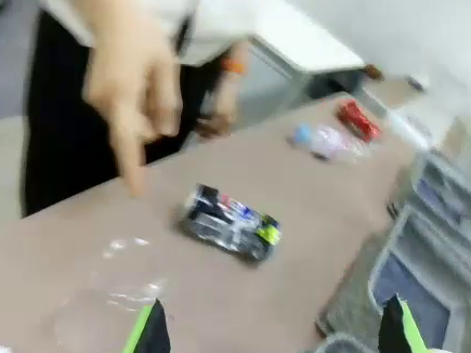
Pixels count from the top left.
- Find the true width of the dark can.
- Approx. 0.057 m
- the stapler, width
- Not found
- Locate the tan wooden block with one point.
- Can't see any tan wooden block
